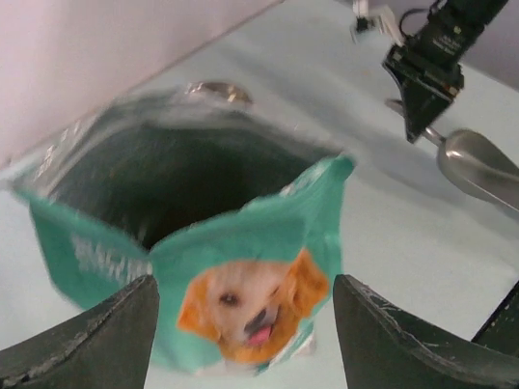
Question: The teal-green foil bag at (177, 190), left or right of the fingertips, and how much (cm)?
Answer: 5.4 cm to the left

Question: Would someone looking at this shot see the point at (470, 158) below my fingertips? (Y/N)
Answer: N

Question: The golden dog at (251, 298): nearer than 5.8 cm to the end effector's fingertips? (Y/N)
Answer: N

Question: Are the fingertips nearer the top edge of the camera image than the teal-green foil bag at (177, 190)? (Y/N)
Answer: N

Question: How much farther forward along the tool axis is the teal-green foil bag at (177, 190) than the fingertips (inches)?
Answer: 6.3 in

